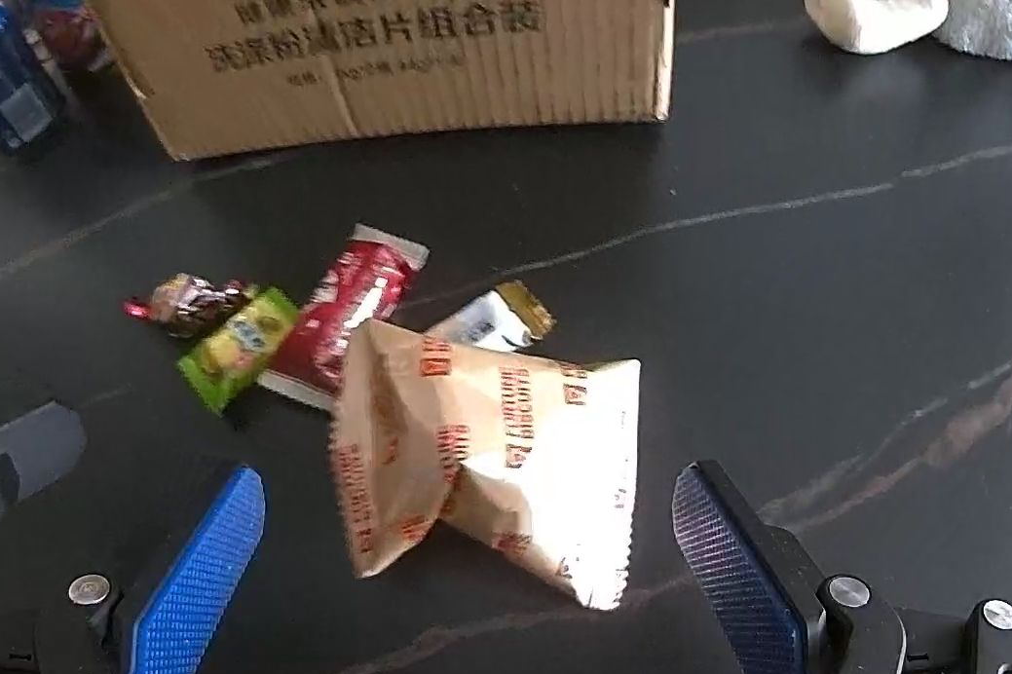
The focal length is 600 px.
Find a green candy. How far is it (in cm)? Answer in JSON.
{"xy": [242, 343], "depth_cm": 19.2}
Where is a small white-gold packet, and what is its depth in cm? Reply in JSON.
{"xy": [495, 318], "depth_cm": 18.2}
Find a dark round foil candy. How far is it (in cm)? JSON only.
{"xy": [190, 302], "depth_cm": 20.2}
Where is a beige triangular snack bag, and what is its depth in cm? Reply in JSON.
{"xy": [490, 455], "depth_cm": 12.9}
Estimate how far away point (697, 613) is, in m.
0.131
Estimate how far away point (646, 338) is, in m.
0.181
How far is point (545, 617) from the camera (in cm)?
13.9
